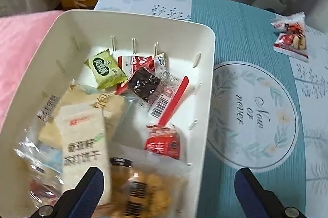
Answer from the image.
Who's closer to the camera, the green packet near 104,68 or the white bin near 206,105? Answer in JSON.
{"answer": "white bin"}
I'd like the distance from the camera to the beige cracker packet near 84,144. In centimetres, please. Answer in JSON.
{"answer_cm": 20.7}
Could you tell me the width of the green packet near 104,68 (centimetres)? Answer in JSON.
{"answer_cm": 4.2}
